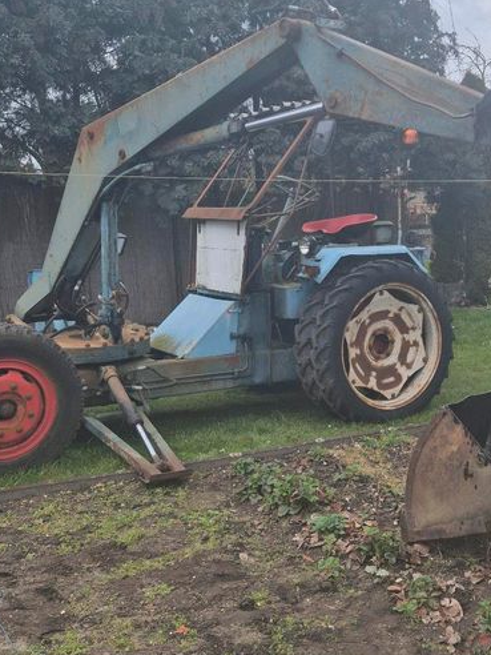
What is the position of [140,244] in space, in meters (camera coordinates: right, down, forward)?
(-1.55, -1.25, 12.38)

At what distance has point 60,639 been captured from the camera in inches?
122

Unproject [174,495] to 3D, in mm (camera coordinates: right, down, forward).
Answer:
(-403, 983, 4793)

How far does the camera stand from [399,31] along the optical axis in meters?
14.9

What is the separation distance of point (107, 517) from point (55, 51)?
826 centimetres

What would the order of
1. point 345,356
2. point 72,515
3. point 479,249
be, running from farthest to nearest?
point 479,249 > point 345,356 > point 72,515

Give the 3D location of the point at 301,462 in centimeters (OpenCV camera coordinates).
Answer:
(37, 89, 529)

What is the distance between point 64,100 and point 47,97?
446mm

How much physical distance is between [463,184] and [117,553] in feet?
39.1

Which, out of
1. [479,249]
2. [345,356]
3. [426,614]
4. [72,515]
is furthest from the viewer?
[479,249]

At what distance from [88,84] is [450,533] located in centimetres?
986

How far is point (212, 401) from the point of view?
7639 millimetres

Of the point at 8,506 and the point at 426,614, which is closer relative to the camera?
the point at 426,614

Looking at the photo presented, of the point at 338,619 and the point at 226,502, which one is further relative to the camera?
the point at 226,502

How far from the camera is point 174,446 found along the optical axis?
233 inches

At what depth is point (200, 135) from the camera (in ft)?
20.2

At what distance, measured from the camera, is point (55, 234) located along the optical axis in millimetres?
6762

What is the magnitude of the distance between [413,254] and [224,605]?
4.24 m

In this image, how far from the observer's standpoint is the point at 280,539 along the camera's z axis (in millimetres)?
4009

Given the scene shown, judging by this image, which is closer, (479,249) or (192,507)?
(192,507)

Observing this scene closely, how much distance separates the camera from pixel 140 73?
459 inches

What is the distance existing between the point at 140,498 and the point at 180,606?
4.99ft

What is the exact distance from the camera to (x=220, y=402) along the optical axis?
24.8ft
